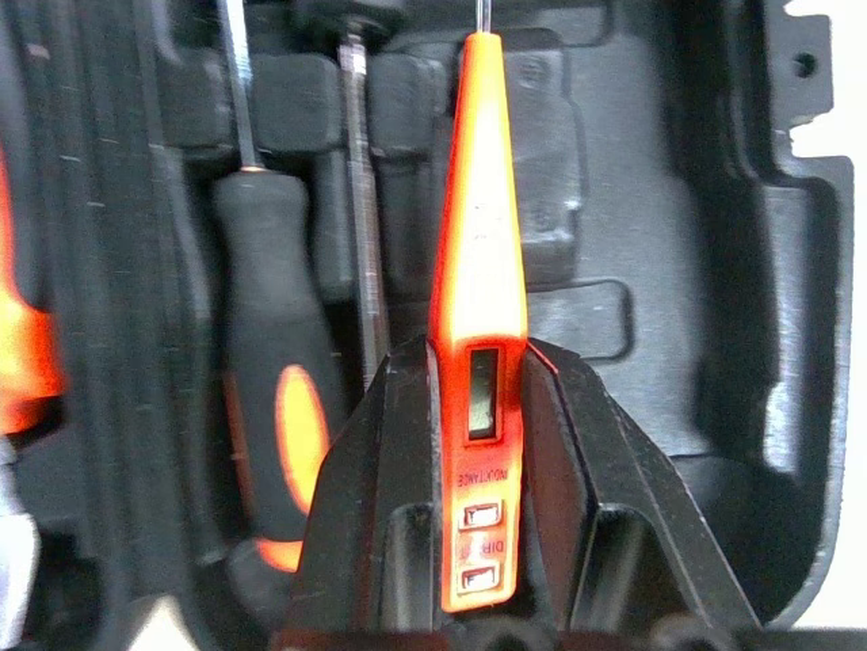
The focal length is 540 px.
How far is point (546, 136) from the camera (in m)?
0.108
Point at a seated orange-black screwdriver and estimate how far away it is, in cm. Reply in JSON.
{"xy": [278, 395], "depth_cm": 10.5}
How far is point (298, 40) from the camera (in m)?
0.110
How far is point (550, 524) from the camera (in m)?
0.073
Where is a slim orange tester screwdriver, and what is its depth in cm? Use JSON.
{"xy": [477, 353], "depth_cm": 8.9}
